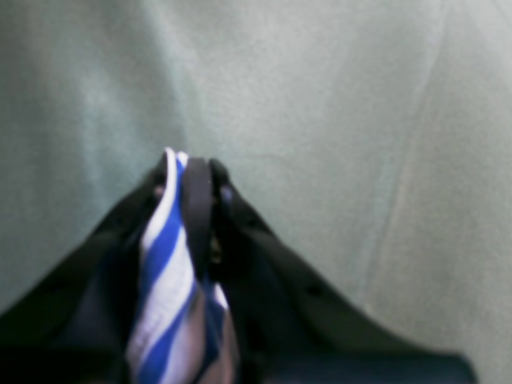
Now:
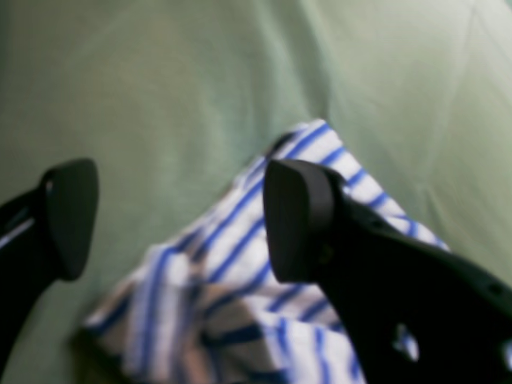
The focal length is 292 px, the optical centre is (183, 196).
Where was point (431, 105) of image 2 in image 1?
[401, 151]
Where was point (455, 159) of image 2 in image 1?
[436, 245]
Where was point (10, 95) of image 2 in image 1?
out of view
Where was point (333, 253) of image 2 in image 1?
on the gripper
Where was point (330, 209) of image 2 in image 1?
on the gripper
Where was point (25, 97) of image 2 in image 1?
out of view
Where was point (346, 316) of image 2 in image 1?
on the gripper
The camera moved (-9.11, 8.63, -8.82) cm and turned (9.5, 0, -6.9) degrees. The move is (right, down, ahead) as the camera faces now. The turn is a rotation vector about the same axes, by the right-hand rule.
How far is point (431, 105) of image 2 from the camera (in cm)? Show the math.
In image 1: (401, 151)
Lens distortion: small
With the camera's turn undone = (401, 151) rotated by (-9.5, 0, 6.9) degrees = (401, 226)
Shift in y = 226 − 105 = 121 px
Pixels from centre = 226 − 196 = 30 px
Depth = (focal length × move down − pixels from centre × move ahead) / shift = (292 × 8.63 − 30 × (-8.82)) / 121 = (2519.96 − (-264.6)) / 121 = 2784.56 / 121 = 23.0 cm
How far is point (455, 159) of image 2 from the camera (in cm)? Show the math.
In image 1: (436, 245)
Lens distortion: small
With the camera's turn undone = (436, 245) rotated by (-9.5, 0, 6.9) degrees = (438, 329)
Shift in y = 329 − 159 = 170 px
Pixels from centre = 329 − 196 = 133 px
Depth = (focal length × move down − pixels from centre × move ahead) / shift = (292 × 8.63 − 133 × (-8.82)) / 170 = (2519.96 − (-1173.06)) / 170 = 3693.02 / 170 = 21.7 cm
